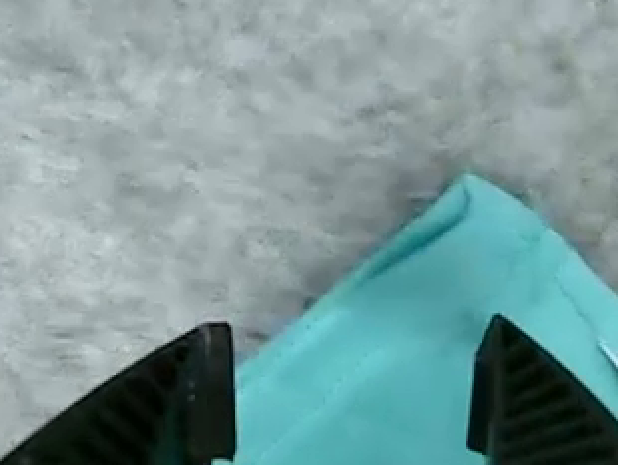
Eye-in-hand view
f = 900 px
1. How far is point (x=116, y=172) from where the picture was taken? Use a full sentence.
Along the camera's viewing axis, point (x=116, y=172) is 153 millimeters out.
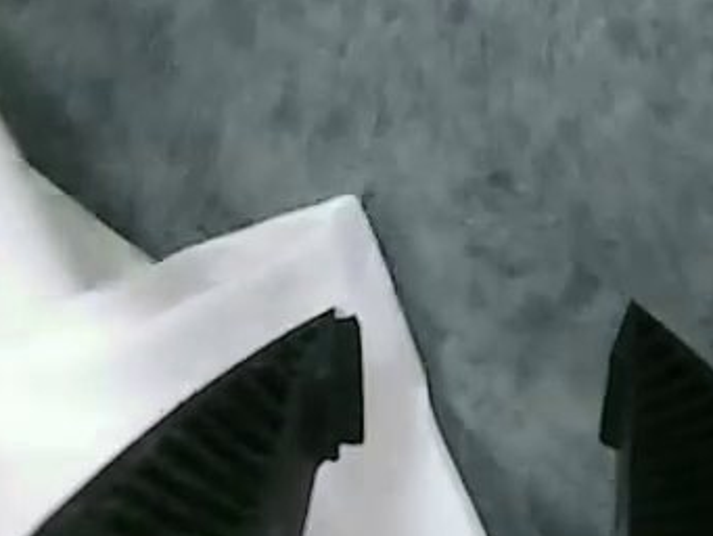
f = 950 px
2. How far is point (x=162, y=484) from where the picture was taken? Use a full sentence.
Along the camera's viewing axis, point (x=162, y=484) is 98 millimeters out.
